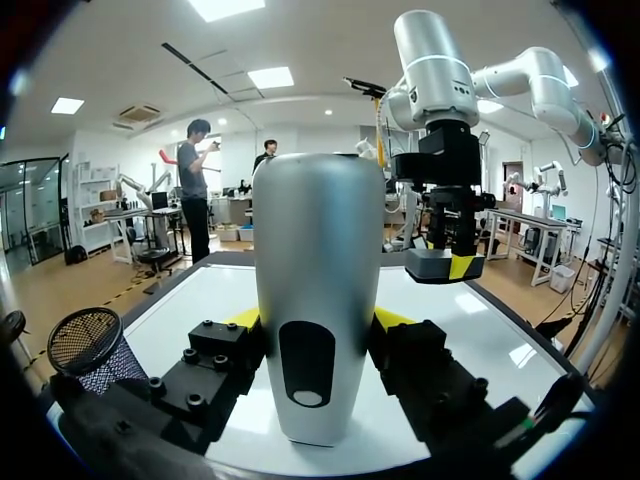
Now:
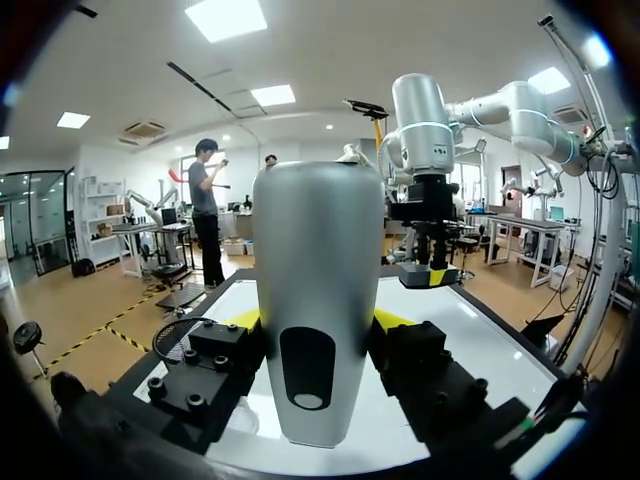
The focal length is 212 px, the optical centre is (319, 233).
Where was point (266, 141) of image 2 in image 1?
[263, 126]
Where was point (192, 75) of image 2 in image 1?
[187, 56]
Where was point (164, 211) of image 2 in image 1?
[154, 195]
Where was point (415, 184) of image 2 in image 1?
[429, 134]
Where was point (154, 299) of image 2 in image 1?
[142, 286]
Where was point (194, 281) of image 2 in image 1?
[184, 267]
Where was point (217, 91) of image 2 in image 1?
[213, 73]
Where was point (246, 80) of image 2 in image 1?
[243, 61]
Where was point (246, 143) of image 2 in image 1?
[242, 128]
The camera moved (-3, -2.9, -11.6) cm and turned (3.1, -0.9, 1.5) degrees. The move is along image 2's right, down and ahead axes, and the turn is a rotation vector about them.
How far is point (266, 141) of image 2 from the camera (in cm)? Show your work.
Same point in image 1: (263, 126)
Lens distortion: too large to triangulate
Estimated depth ≈ 491.2 cm
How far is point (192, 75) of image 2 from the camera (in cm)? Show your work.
Same point in image 1: (187, 56)
Lens distortion: too large to triangulate
Estimated depth ≈ 167.0 cm
